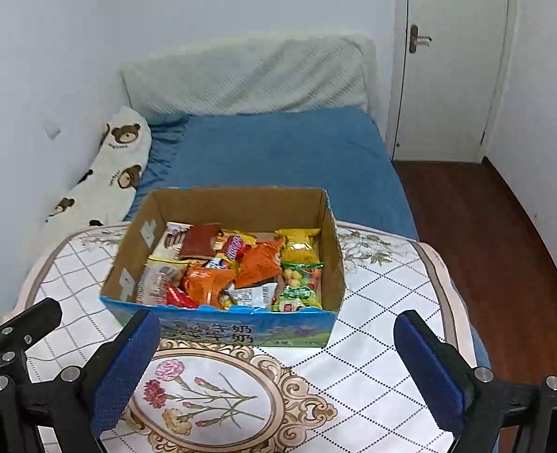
> Depth of the yellow packet at (299,247) minus depth of the spot at pixel (295,438)?
About 6.5 in
> Judging from the image, how far is the yellow packet at (299,247) from the spot at pixel (232,328)?
About 7.5 in
> Of the spot at pixel (438,121) and the spot at pixel (80,244), which has the smaller depth?
The spot at pixel (80,244)
> In the actual world, the spot at pixel (35,168) is how far from the spot at pixel (160,143)?
About 29.6 in
> Checking: how far is the spot at pixel (35,168) from my camera right now?
About 36.6 in
> What's the depth to the spot at pixel (232,328)?
About 14.7 in
